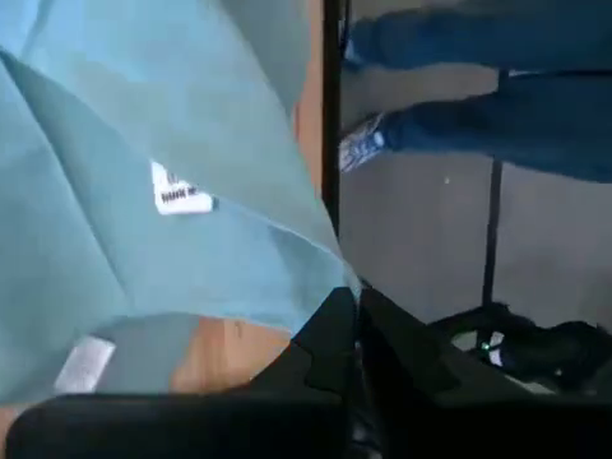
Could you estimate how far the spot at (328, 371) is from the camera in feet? 0.2
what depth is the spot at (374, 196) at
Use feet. 4.4
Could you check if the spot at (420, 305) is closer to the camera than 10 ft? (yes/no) Yes.
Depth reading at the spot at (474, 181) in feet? 5.2
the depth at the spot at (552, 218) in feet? 6.5
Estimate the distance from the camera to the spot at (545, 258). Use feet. 6.6
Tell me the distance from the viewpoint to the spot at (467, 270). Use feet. 5.5
